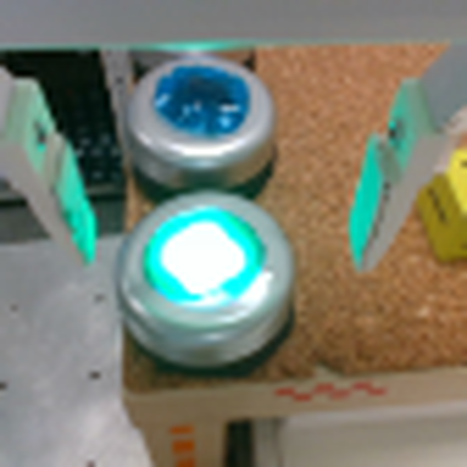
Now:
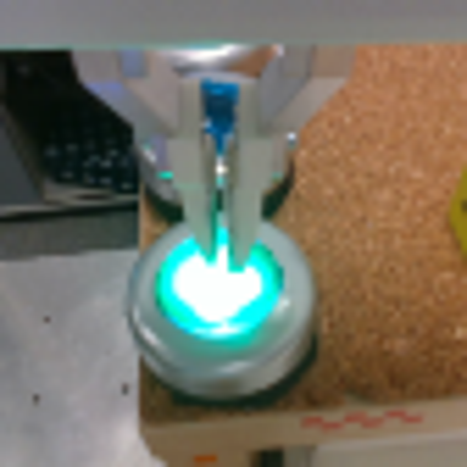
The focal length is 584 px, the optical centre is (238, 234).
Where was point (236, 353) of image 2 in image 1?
[218, 322]
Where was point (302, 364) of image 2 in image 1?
[279, 336]
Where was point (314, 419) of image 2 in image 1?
[287, 389]
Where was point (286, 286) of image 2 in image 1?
[268, 262]
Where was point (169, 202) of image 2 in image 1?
[158, 181]
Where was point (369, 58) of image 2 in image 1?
[349, 54]
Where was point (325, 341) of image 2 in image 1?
[299, 317]
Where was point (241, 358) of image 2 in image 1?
[223, 327]
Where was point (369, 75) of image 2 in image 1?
[348, 70]
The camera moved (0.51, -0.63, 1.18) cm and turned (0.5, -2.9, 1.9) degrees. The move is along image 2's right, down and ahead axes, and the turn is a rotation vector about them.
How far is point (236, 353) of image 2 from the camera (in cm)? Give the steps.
Match in image 1: (218, 322)
Lens distortion: small
Without the rotation = (218, 322) rotated by (-0.5, 2.9, -1.9) degrees = (251, 327)
Parallax in y = 327 - 353 = -26 px
Pixels from centre = 327 - 234 = 93 px
Depth = (focal length * move down - pixels from centre * move ahead) / parallax = (584 * (-0.63) - 93 * 1.18) / (-26) = (-367.92 - 109.74) / (-26) = -477.66 / (-26) = 18.4 cm
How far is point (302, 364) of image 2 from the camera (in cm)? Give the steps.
Match in image 1: (279, 336)
Lens distortion: small
Without the rotation = (279, 336) rotated by (-0.5, 2.9, -1.9) degrees = (312, 340)
Parallax in y = 340 - 364 = -24 px
Pixels from centre = 340 - 234 = 106 px
Depth = (focal length * move down - pixels from centre * move ahead) / parallax = (584 * (-0.63) - 106 * 1.18) / (-24) = (-367.92 - 125.08) / (-24) = -493 / (-24) = 20.5 cm
